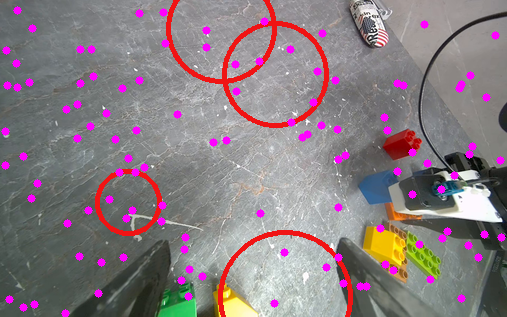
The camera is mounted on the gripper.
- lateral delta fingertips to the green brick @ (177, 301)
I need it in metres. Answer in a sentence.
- In the left-right direction, the green brick @ (177, 301) is displaced from the claw by 0.056 metres to the left.
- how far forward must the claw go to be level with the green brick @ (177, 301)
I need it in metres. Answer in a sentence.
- The fingertips would come level with the green brick @ (177, 301) after a forward move of 0.010 metres.
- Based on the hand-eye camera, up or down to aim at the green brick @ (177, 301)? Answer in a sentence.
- In image space, the end effector points at the green brick @ (177, 301) after moving down.
